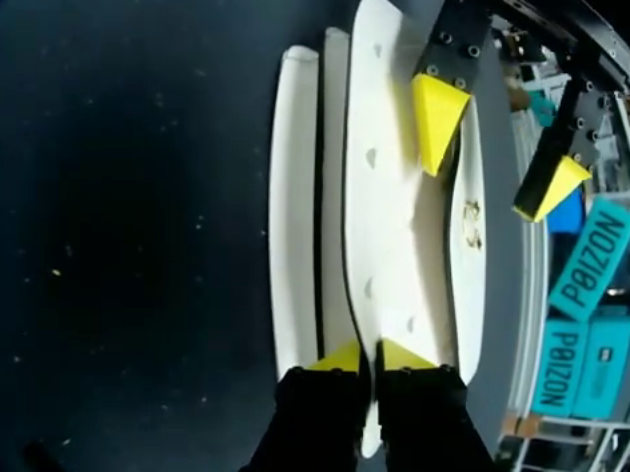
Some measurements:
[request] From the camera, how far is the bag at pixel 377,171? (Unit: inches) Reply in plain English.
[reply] From the lens, the bag at pixel 377,171 is about 4.1 inches away.
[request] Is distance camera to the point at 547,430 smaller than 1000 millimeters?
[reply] No
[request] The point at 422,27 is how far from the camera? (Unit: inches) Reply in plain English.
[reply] The distance between the lens and the point at 422,27 is 8.8 inches.
